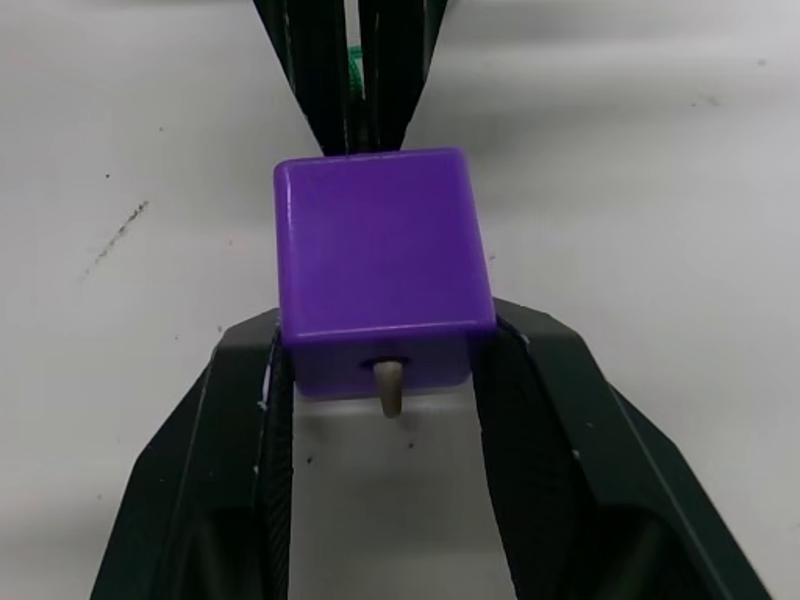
Question: how far away is the purple block from the camera in this shot
I need it in inches.
Answer: around 3.3 inches

Question: Please work out how wide the purple block is. I need it in inches.
Answer: around 1.1 inches

